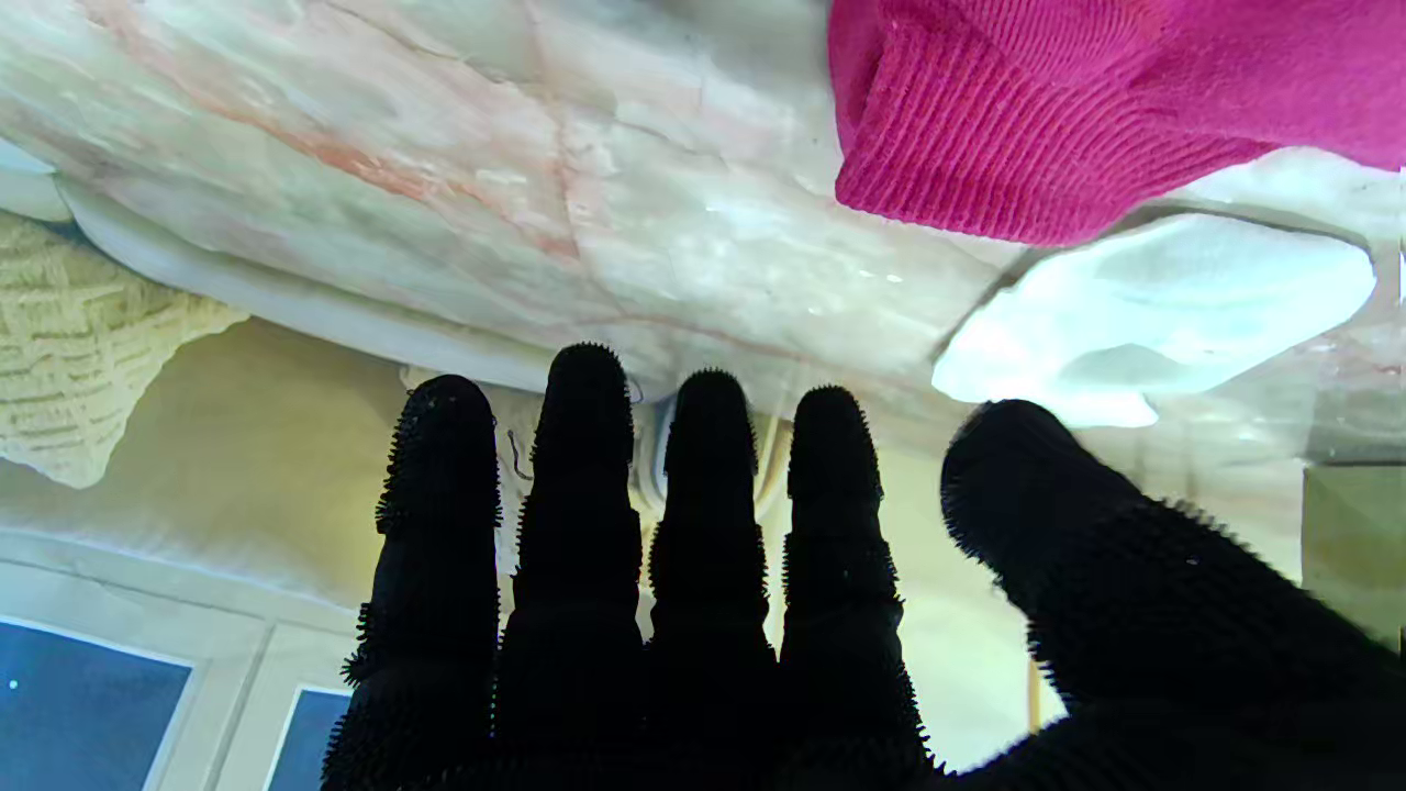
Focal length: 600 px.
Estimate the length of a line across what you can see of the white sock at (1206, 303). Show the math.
Real span ≈ 16.7 cm
Edge pixels: (945, 392), (1363, 250)
Apparent span = √((1363 − 945)² + (392 − 250)²) = 441 px
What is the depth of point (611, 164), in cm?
19.8
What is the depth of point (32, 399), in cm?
44.5
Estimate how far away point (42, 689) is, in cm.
40.6
